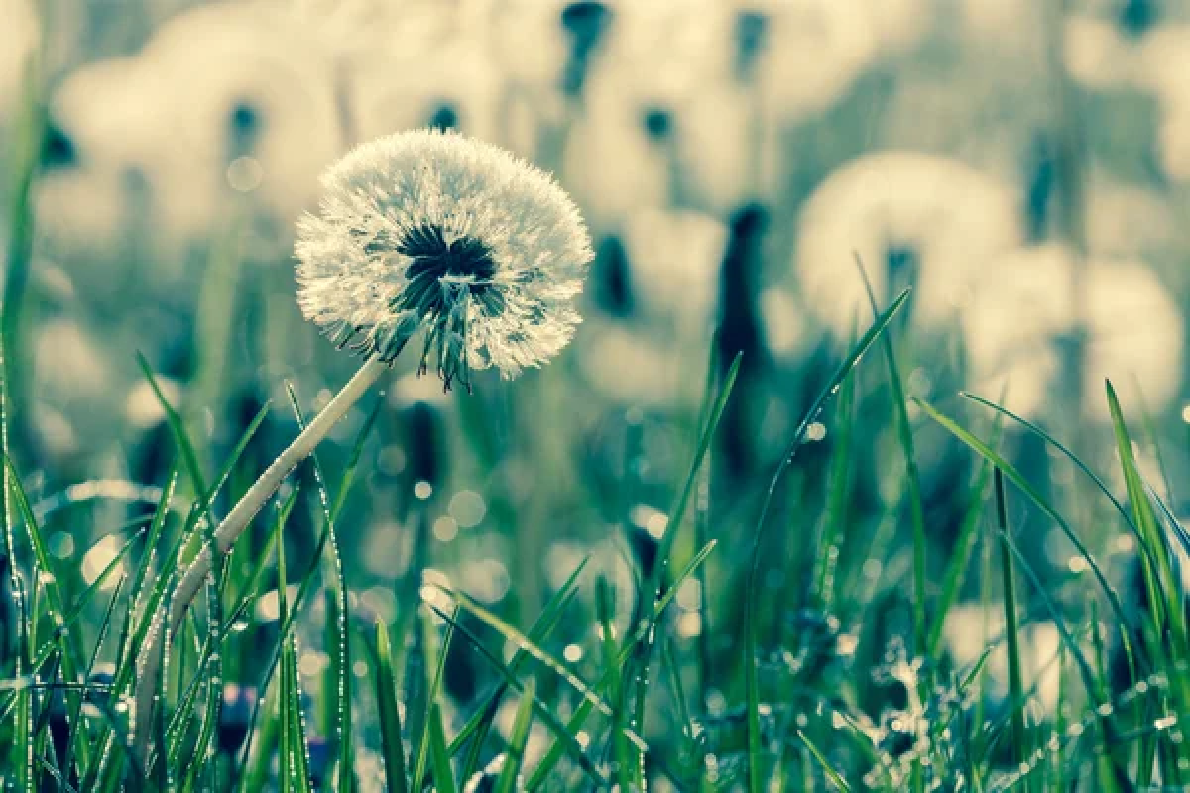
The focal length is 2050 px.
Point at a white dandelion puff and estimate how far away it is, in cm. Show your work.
Location: (401, 286)
Edges: (133, 744), (520, 161)
Apparent size = √((520 - 133)² + (744 - 161)²) = 700 px
True size ≈ 10.5 cm
Distance from the camera = focal length × true size / apparent size = 2050 × 10.5 / 700 = 30.8 cm
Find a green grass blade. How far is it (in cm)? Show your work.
Location: (907, 468)
Edges: (855, 258), (923, 655)
Apparent size = √((923 - 855)² + (655 - 258)²) = 403 px
True size ≈ 6.9 cm
Distance from the camera = focal length × true size / apparent size = 2050 × 6.9 / 403 = 35.1 cm
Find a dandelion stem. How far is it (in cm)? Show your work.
Location: (233, 534)
Edges: (137, 752), (371, 359)
Apparent size = √((371 - 137)² + (752 - 359)²) = 457 px
True size ≈ 6.3 cm
Distance from the camera = focal length × true size / apparent size = 2050 × 6.3 / 457 = 28.3 cm
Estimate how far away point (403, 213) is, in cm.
30.2
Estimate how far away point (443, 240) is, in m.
0.31
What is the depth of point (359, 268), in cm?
30.9
